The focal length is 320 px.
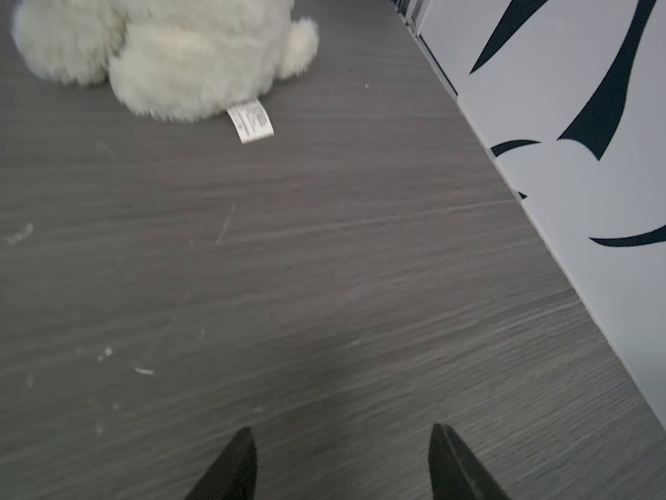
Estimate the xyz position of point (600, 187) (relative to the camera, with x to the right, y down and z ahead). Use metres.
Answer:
(0.240, -0.052, 0.268)

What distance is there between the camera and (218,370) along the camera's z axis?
0.15 metres

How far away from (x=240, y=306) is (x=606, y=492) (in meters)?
0.22

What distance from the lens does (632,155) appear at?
0.24m

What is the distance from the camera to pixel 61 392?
13.6 centimetres

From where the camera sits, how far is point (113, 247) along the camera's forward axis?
17.1 centimetres

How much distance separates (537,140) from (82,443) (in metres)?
0.40

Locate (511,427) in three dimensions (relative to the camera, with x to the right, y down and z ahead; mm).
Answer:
(99, 91, 166)

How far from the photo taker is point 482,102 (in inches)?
14.62

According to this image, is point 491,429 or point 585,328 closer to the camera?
point 491,429

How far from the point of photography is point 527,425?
169 millimetres

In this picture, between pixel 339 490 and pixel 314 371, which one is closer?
pixel 339 490

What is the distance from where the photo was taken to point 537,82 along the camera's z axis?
12.16 inches

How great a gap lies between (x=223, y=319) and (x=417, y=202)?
15.7 centimetres

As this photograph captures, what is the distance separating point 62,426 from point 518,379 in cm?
22.4

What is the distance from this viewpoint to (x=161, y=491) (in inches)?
4.97

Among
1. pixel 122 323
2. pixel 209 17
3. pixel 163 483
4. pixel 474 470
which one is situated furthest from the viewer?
pixel 209 17

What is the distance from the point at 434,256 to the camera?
0.710 feet

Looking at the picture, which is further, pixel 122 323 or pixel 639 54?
pixel 639 54

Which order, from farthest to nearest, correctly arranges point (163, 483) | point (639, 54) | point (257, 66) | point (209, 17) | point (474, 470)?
point (639, 54) > point (257, 66) > point (209, 17) > point (163, 483) > point (474, 470)

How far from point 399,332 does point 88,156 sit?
0.665 feet

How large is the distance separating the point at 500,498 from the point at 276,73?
0.25 meters

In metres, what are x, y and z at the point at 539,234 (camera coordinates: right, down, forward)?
(0.178, -0.013, 0.260)
